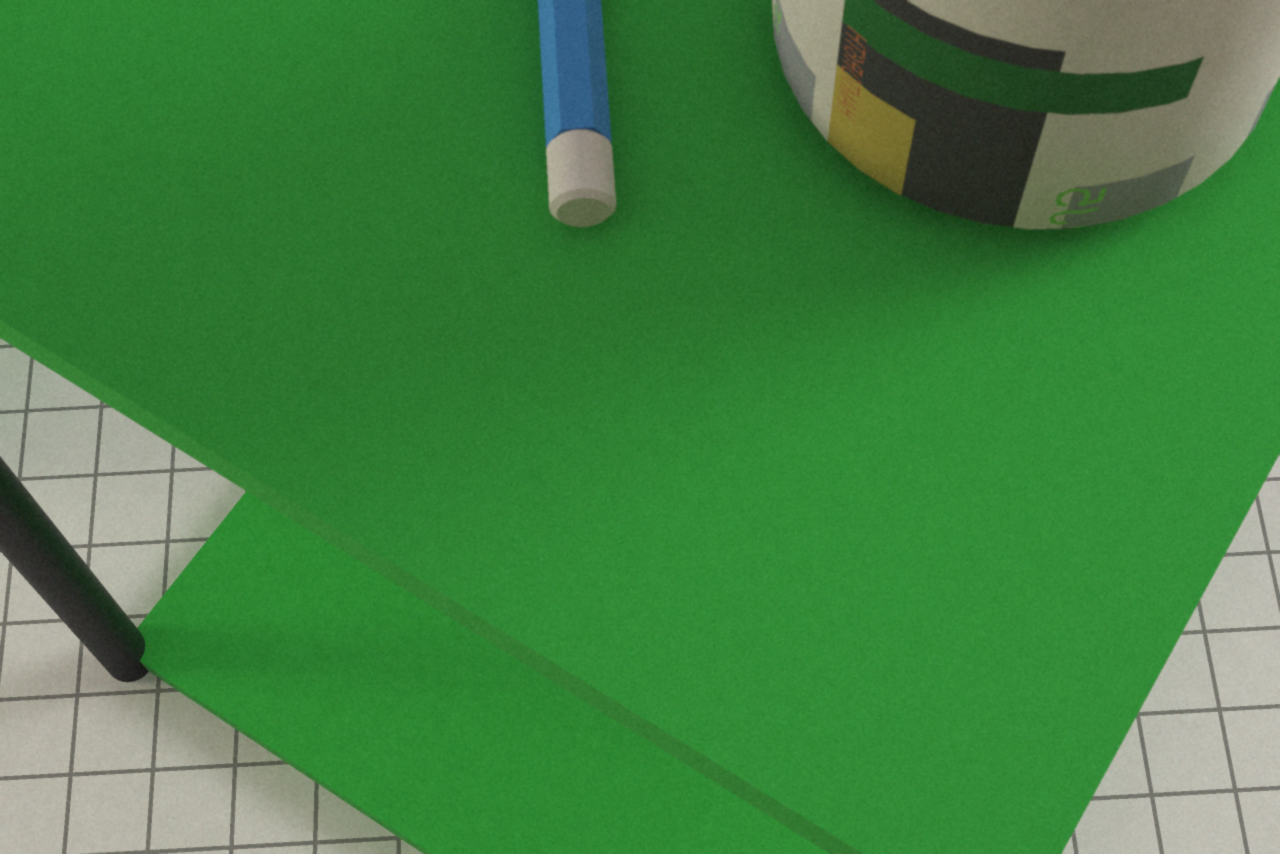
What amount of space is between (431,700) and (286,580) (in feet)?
0.190

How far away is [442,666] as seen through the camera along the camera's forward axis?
1.741 ft

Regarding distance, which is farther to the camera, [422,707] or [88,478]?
[88,478]

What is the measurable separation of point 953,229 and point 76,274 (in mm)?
135

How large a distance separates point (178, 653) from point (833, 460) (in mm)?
317

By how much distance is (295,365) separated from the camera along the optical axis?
27.7 centimetres

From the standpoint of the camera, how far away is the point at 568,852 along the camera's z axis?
507 mm

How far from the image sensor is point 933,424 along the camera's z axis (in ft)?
0.886

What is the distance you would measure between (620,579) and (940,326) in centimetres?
6.2

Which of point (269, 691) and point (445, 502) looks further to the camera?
point (269, 691)

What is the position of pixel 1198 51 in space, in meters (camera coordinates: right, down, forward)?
(0.073, -0.049, 0.242)

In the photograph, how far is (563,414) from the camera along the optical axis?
0.272 m

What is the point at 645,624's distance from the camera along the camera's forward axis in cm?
25.8

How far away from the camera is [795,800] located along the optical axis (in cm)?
24.7

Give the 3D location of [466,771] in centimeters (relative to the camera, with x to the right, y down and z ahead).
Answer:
(-4.9, 9.6, 51.7)

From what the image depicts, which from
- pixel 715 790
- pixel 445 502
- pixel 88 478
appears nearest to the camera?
pixel 445 502

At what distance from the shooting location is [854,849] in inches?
9.61

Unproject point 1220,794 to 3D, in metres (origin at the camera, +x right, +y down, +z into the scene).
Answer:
(0.163, 0.103, 0.520)

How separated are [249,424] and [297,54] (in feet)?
0.220

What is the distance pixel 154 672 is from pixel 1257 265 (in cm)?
36.0

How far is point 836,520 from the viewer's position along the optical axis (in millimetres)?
264

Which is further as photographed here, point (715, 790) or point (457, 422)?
point (715, 790)

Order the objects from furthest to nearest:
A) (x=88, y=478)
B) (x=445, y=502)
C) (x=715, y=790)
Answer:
(x=88, y=478) > (x=715, y=790) > (x=445, y=502)
